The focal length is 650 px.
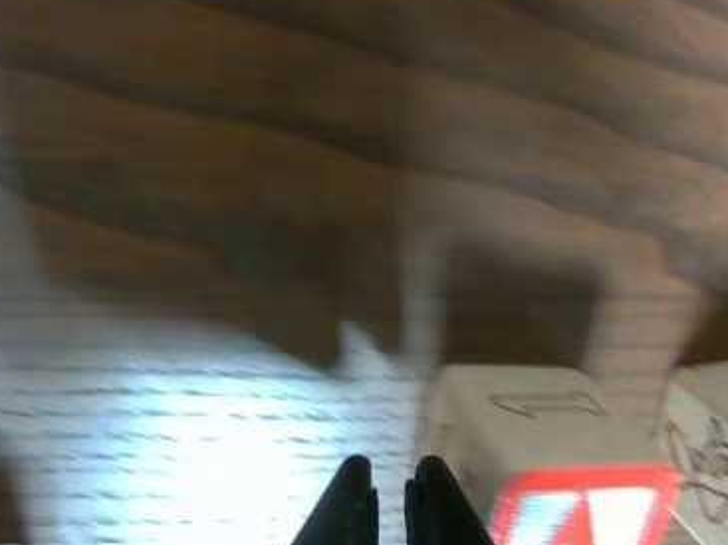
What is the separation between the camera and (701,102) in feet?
0.35

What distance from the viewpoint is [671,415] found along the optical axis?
0.416ft

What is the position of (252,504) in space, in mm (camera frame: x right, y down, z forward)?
(-20, 41, 115)

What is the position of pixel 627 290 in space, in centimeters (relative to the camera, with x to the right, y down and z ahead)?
(4.8, 0.3, 11.6)

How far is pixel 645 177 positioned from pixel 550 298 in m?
0.03

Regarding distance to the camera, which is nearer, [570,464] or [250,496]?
[570,464]

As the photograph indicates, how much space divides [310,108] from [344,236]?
2.0 centimetres

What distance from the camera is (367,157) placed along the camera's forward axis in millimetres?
97

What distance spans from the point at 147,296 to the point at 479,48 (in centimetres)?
6.2

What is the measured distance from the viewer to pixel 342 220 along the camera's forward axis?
0.10 m

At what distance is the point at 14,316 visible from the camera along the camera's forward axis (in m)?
0.09

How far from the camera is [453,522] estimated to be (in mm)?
74

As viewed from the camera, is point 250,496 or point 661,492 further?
point 250,496

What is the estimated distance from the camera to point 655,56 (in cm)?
10.1

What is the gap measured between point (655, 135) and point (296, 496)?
0.290ft

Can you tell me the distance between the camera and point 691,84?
0.10 m

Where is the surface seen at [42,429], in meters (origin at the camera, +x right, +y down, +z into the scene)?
(-0.050, 0.024, 0.101)

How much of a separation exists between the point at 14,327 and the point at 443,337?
66mm

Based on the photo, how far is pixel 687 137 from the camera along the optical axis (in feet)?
0.35

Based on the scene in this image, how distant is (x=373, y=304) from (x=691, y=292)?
62mm
